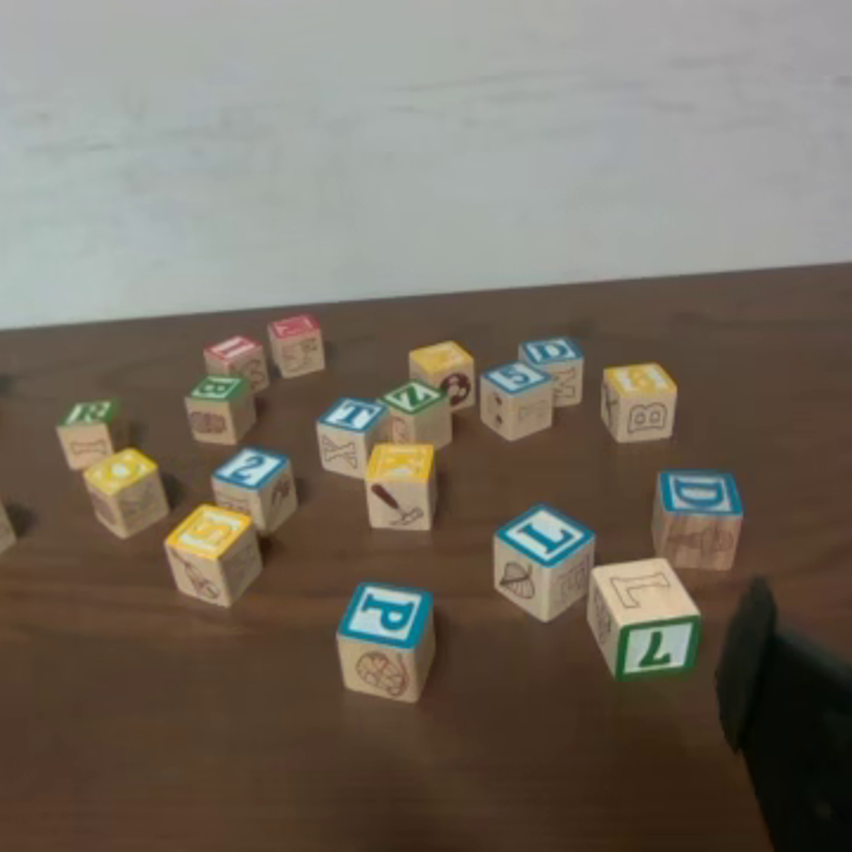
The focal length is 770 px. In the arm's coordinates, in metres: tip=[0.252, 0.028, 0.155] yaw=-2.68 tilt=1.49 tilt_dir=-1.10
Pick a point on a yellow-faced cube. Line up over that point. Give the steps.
Yellow-faced cube: pixel (214, 543)
Where the gripper would land: below the image
Gap right in the image ≈ -0.071 m
Gap up in the image ≈ 0.201 m
Image right, in the arm's axes = (cos(yaw), sin(yaw)) = (cos(-2.68), sin(-2.68)) = (-0.895, -0.445)
Image up, in the arm's axes = (-sin(yaw), cos(yaw)) = (0.445, -0.895)
Move = gap right * image right + gap up * image up = -0.071 * (-0.895, -0.445) + 0.201 * (0.445, -0.895) = (0.153, -0.148) m
Target = tip + move = (0.252, 0.028) + (0.153, -0.148) = (0.405, -0.120) m
Length of the move = sqrt(0.153^2 + (-0.148)^2) = 0.213 m
Lined up before the move (within 0.02 m)? 0.213 >= 0.02, so no
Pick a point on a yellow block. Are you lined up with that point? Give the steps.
Yellow block: pixel (398, 460)
Where the gripper would land: below the image
Gap right in the image ≈ 0.013 m
Gap up in the image ≈ 0.247 m
Image right, in the arm's axes = (cos(yaw), sin(yaw)) = (cos(-2.68), sin(-2.68)) = (-0.895, -0.445)
Image up, in the arm's axes = (-sin(yaw), cos(yaw)) = (0.445, -0.895)
Move = gap right * image right + gap up * image up = 0.013 * (-0.895, -0.445) + 0.247 * (0.445, -0.895) = (0.098, -0.227) m
Target = tip + move = (0.252, 0.028) + (0.098, -0.227) = (0.350, -0.199) m
Length of the move = sqrt(0.098^2 + (-0.227)^2) = 0.247 m
Lined up (within 0.02 m)? 0.247 >= 0.02, so no
